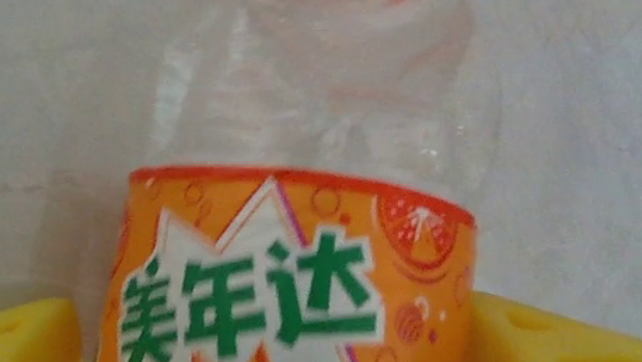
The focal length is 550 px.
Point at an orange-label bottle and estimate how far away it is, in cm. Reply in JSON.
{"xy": [288, 306], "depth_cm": 6.0}
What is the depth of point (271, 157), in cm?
6.8
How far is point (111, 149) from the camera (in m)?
0.101
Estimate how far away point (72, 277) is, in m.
0.096
